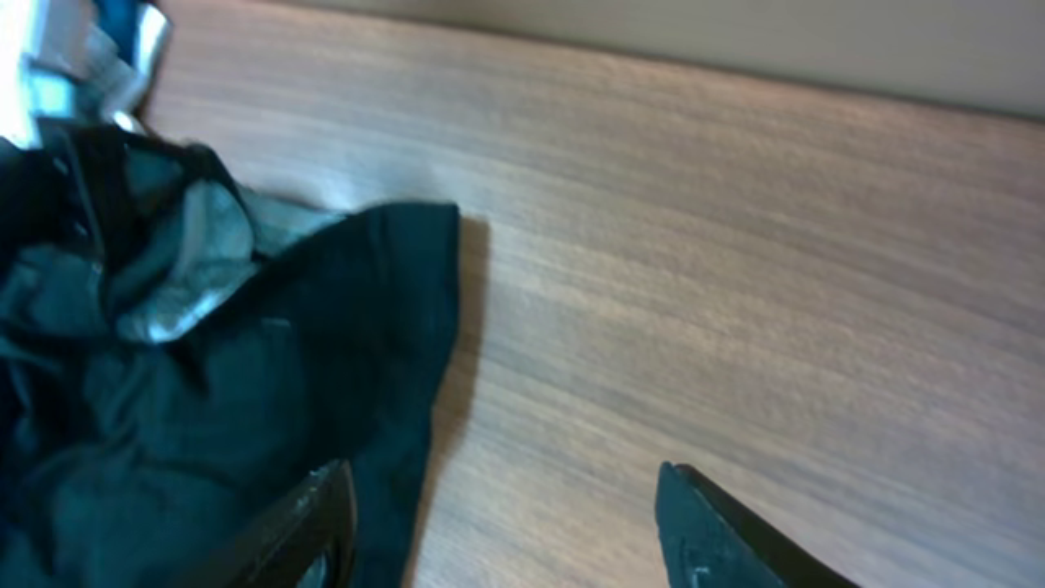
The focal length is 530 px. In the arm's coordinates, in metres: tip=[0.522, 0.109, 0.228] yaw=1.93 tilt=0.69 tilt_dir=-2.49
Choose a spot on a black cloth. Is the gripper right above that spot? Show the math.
Black cloth: at (165, 435)
Where the gripper would land: (607, 436)
Gap right in the picture ≈ -0.319 m
Gap up in the picture ≈ -0.007 m
Picture right, in the arm's axes = (cos(yaw), sin(yaw)) = (cos(1.93), sin(1.93)) = (-0.352, 0.936)
Picture up, in the arm's axes = (-sin(yaw), cos(yaw)) = (-0.936, -0.352)
Move = gap right × picture right + gap up × picture up = -0.319 × (-0.352, 0.936) + (-0.007) × (-0.936, -0.352) = (0.119, -0.296) m
New position = tip + move = (0.522, 0.109) + (0.119, -0.296) = (0.641, -0.187) m
Distance to move = √(0.119² + (-0.296)²) = 0.319 m
Lined up (within 0.02 m)? 0.319 ≥ 0.02, so no
